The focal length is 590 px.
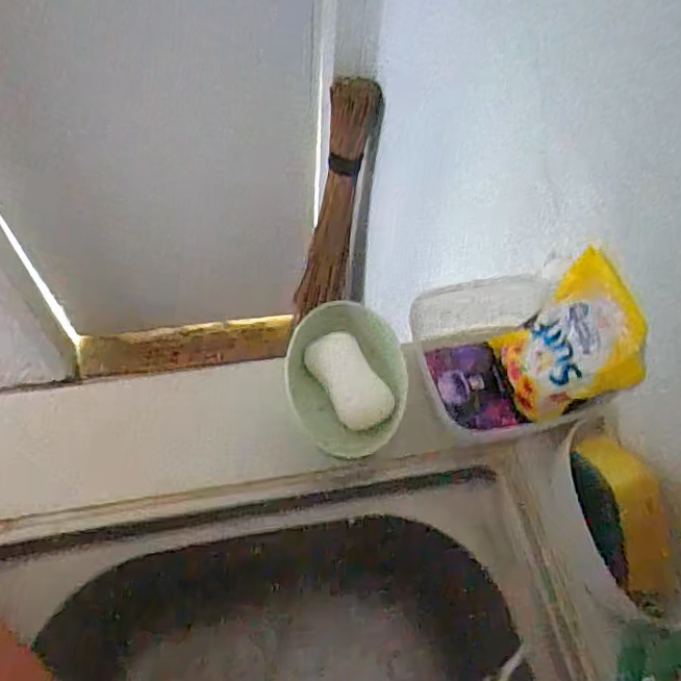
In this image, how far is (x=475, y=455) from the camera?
45.3 centimetres

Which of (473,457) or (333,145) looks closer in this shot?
(333,145)

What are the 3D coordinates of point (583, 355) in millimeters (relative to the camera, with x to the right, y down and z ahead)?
(169, 10, 411)

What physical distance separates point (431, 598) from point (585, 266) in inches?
10.33

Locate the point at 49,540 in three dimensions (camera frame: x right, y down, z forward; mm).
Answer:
(-201, 138, 408)

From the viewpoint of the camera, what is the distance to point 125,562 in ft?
1.367

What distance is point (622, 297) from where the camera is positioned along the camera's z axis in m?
0.393

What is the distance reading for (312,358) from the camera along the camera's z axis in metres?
0.449

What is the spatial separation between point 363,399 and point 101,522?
205mm

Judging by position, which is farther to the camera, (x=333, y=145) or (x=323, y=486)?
(x=323, y=486)

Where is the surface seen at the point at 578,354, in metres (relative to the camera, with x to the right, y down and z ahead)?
(0.166, 0.010, 0.414)

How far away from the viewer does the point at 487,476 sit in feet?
1.470

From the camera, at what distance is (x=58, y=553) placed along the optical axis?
407mm

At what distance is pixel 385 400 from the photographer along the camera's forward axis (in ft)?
1.433

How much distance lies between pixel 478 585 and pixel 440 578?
2.7cm

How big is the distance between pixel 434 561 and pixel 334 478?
95mm

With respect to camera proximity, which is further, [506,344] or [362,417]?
[506,344]

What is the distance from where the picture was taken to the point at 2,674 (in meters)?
0.304

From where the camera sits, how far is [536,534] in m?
0.425

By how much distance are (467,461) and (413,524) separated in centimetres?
6.2

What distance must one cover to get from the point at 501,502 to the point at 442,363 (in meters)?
0.119
